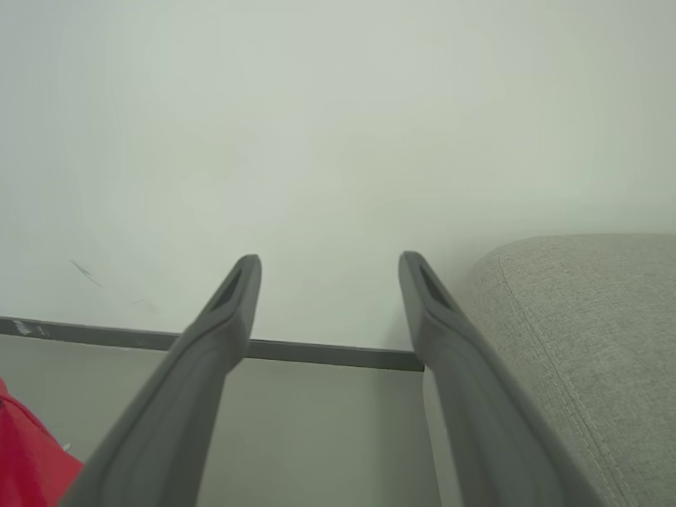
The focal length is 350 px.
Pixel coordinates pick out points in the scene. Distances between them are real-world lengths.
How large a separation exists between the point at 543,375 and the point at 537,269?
10.3cm

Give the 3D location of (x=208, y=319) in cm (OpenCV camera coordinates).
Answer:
(-3.1, 1.6, 8.2)

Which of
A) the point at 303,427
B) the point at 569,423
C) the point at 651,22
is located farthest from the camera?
the point at 303,427

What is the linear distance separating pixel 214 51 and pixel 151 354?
0.53m

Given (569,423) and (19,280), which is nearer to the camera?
(569,423)

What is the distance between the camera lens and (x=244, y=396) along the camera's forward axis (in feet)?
1.83

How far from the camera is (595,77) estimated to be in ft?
1.13

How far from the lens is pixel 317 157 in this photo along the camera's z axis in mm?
407

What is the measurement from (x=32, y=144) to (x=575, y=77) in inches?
24.96

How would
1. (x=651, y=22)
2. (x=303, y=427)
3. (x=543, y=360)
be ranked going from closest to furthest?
(x=543, y=360)
(x=651, y=22)
(x=303, y=427)

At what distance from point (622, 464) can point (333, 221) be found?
0.35 m

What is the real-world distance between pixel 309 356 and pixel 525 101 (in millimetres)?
479

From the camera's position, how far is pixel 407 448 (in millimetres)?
509

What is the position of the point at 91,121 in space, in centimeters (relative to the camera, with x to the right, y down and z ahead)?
(-29.9, -16.1, 39.5)

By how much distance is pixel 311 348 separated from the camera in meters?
0.60

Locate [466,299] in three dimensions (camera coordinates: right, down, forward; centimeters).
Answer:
(12.5, 4.5, 35.3)

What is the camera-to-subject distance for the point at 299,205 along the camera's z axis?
444 millimetres

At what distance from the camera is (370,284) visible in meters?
0.51

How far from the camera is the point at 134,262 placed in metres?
0.52

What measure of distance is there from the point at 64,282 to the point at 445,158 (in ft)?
2.05

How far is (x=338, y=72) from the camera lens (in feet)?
1.16

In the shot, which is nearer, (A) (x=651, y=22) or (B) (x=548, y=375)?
(B) (x=548, y=375)

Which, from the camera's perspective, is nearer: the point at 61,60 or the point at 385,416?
the point at 61,60
